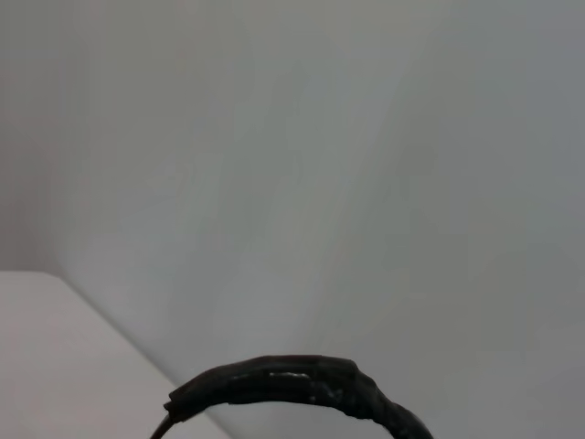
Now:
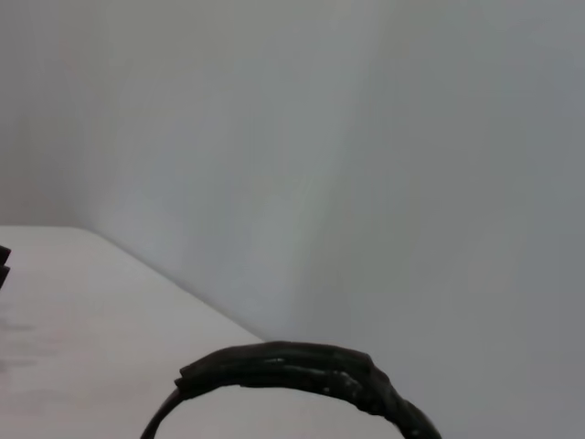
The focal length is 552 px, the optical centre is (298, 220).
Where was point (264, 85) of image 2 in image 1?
[263, 163]
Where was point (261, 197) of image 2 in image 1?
[246, 282]
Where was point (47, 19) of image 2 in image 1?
[35, 40]
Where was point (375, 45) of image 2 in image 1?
[389, 148]
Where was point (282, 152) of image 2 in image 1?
[275, 239]
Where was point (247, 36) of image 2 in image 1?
[250, 106]
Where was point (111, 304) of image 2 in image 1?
[66, 386]
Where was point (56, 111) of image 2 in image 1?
[34, 139]
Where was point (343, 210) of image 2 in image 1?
[335, 319]
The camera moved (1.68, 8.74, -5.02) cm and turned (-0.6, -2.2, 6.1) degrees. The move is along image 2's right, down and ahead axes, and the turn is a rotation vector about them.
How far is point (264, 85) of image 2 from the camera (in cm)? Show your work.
In image 1: (263, 163)
Lens distortion: small
Without the rotation = (263, 163) rotated by (0.6, 2.2, -6.1) degrees = (278, 160)
Disparity in y = 160 - 85 = 75 px
Pixels from centre = 160 - 220 = -60 px
Depth = (focal length × move down - pixels from centre × move ahead) / disparity = (552 × 8.74 - (-60) × (-5.02)) / 75 = (4824.48 - 301.2) / 75 = 4523.28 / 75 = 60.3 cm
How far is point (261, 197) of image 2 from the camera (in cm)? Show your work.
In image 1: (246, 282)
Lens distortion: small
Without the rotation = (246, 282) rotated by (0.6, 2.2, -6.1) degrees = (274, 280)
Disparity in y = 280 - 197 = 83 px
Pixels from centre = 280 - 220 = 60 px
Depth = (focal length × move down - pixels from centre × move ahead) / disparity = (552 × 8.74 - 60 × (-5.02)) / 83 = (4824.48 - (-301.2)) / 83 = 5125.68 / 83 = 61.8 cm
